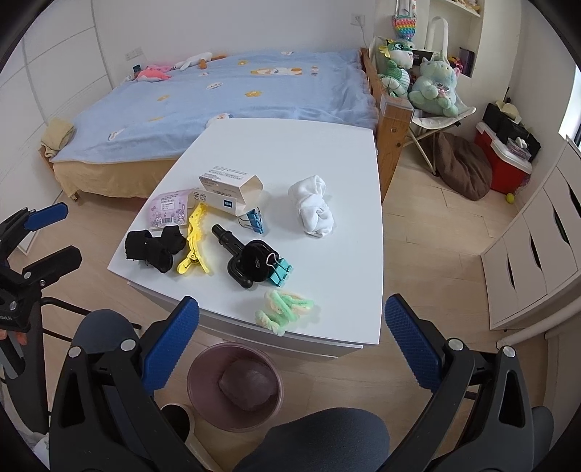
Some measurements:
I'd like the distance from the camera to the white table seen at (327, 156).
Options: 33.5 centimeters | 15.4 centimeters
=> 33.5 centimeters
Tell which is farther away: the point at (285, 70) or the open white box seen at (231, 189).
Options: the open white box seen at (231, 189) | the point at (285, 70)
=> the point at (285, 70)
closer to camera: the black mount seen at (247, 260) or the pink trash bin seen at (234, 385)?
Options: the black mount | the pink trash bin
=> the black mount
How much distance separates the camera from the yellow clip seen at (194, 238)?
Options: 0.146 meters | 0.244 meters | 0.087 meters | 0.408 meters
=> 0.244 meters
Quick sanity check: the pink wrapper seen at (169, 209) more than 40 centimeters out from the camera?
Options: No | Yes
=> No
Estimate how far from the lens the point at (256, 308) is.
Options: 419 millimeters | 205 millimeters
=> 205 millimeters
